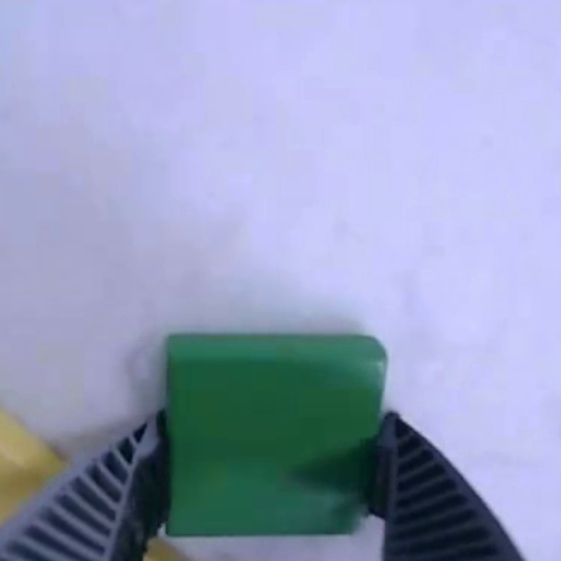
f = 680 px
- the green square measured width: 3.4 centimetres.
